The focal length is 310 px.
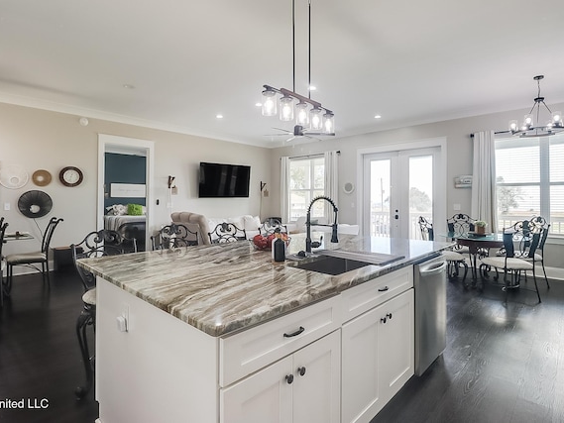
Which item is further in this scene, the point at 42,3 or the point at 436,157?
the point at 436,157

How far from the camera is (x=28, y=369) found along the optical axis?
2.26m

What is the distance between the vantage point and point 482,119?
5421 millimetres

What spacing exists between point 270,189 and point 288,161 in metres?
1.01

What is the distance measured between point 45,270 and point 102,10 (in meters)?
4.29

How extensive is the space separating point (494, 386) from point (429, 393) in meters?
0.48

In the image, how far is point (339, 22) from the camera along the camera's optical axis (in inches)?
110

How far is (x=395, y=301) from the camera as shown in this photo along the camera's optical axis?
1.92 metres

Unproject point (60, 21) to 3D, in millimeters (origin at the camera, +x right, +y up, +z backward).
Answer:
(-1984, 1706, -2773)

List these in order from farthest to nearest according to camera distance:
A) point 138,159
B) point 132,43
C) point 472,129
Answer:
point 138,159, point 472,129, point 132,43

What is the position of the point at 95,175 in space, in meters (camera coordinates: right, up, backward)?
(-3.37, 0.64, -5.59)

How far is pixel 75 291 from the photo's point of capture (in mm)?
4081

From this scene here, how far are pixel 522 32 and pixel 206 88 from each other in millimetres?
3685

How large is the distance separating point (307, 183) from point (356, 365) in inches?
259

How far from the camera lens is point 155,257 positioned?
2.08 metres

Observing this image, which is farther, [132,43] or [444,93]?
[444,93]

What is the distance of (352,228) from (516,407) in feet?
14.9

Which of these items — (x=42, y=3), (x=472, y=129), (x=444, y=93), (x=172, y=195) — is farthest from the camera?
(x=172, y=195)

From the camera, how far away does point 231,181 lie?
7.66 m

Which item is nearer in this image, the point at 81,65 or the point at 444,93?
the point at 81,65

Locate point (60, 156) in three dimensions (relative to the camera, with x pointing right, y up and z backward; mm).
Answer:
(-3744, 939, -5233)

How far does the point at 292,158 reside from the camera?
8.16 m

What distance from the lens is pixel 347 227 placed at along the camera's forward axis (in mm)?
6305
